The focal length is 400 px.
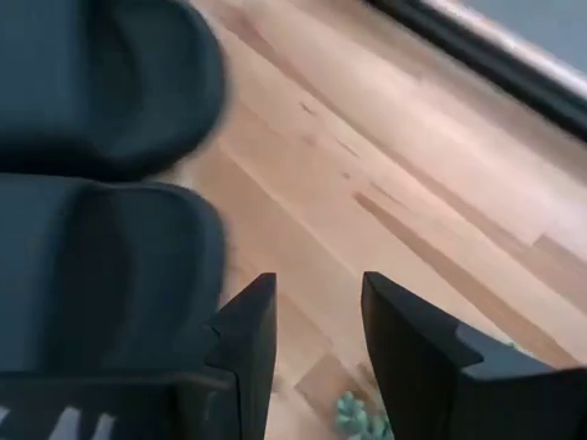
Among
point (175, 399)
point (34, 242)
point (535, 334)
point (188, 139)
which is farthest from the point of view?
point (535, 334)

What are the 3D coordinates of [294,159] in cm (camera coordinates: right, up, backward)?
(0.0, 5.0, -33.1)

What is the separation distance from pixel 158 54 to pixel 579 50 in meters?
0.306

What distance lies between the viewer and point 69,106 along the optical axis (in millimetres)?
146

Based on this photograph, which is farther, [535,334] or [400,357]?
[535,334]

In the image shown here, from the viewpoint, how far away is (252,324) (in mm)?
73

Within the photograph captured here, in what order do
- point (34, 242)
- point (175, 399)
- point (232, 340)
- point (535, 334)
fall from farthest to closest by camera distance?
point (535, 334), point (34, 242), point (232, 340), point (175, 399)

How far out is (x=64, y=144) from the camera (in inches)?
5.83

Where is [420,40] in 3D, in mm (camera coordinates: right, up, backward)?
(106, 151, -334)

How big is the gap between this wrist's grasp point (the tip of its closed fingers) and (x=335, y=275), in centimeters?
19.5

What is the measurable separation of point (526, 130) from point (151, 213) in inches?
11.04

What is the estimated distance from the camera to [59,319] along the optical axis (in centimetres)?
13.3

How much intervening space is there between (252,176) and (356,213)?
0.093 metres

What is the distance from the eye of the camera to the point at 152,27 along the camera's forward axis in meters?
0.172

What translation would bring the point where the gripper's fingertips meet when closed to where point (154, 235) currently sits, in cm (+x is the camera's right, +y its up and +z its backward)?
(-6.1, 1.3, -3.9)

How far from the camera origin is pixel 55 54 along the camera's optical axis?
0.146 metres

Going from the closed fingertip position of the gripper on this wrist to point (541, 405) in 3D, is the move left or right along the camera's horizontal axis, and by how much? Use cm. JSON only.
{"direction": "right", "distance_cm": 1.8}

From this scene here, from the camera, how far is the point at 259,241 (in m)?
0.320

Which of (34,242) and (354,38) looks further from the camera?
(354,38)

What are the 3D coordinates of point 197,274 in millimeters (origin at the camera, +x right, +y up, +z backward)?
(-34, -19, -141)

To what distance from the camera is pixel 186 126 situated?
0.509 feet

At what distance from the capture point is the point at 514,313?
0.271 m

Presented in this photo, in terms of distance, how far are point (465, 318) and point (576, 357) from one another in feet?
0.230

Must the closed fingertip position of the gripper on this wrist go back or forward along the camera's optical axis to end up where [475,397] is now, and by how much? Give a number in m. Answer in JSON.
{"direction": "back", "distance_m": 0.055}

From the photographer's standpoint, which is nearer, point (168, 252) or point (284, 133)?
point (168, 252)

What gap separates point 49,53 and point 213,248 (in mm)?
96

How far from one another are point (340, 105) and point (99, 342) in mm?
263
